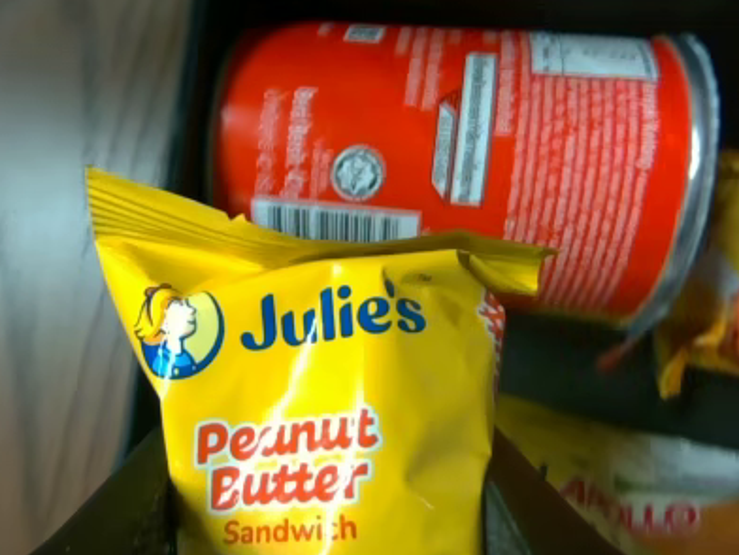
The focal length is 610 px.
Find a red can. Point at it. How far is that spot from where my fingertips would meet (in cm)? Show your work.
Where the fingertips would meet: at (311, 469), depth ~ 9.5 cm
Red can: at (408, 131), depth ~ 12.5 cm
Forward = object depth - fingertip depth = 12.5 - 9.5 = 3.0 cm
Right of the fingertips ~ 2.0 cm
Down from the fingertips ~ -5.8 cm
Total distance = sqrt(forward**2 + right**2 + down**2) = sqrt(3.0**2 + 2.0**2 + (-5.8)**2) = 6.8 cm
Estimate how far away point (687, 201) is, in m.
0.117
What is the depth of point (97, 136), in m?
0.217
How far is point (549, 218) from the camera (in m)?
0.122
